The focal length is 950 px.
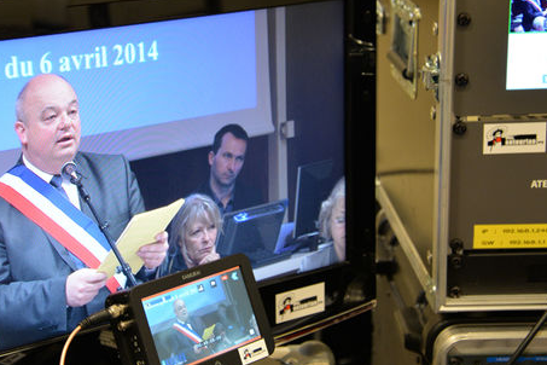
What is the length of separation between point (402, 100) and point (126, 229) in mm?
470

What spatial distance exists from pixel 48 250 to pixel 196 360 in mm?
177

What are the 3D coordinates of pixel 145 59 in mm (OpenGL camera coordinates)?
(-125, 120, -917)

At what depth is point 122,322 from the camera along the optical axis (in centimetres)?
89

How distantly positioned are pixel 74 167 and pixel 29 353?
19 cm

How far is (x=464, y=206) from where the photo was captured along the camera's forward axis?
1.08 metres

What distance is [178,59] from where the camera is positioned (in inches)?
36.8

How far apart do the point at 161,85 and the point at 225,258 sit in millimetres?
191

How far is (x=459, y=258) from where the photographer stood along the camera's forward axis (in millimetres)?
1092

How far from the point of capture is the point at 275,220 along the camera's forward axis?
104 centimetres

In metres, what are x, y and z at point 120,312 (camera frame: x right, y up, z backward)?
(-0.15, -0.12, -0.90)

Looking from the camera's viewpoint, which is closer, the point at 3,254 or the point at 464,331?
the point at 3,254

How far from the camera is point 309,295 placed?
108cm

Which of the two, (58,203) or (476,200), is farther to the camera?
(476,200)

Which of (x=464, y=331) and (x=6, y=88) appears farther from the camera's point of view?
(x=464, y=331)

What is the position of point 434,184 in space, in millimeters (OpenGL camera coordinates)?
(179, -2, -1076)

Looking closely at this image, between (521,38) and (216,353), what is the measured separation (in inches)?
18.0

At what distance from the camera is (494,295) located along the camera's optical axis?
43.8 inches

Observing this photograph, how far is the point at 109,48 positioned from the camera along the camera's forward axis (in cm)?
90

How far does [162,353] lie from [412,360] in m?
0.43

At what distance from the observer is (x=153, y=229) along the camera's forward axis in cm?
97
